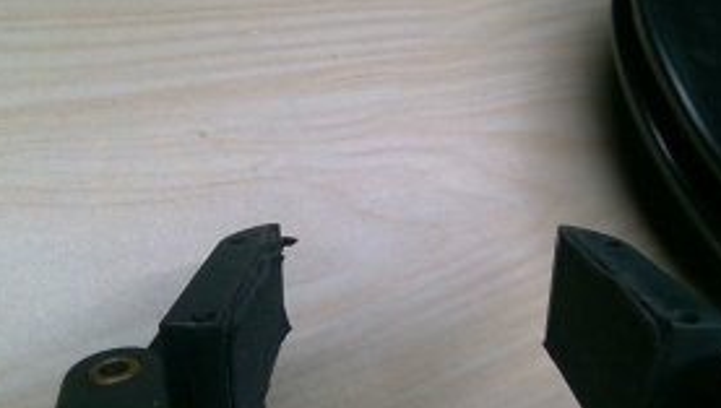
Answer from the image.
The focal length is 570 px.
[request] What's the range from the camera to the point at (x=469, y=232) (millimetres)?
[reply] around 147 millimetres
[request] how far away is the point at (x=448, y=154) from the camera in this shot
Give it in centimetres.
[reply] around 15.9 centimetres
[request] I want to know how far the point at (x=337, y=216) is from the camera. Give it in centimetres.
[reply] around 14.1 centimetres
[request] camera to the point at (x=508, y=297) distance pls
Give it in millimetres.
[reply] around 139 millimetres
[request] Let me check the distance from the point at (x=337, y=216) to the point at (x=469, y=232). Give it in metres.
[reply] around 0.035 metres
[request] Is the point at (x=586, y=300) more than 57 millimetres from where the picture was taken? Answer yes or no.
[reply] yes
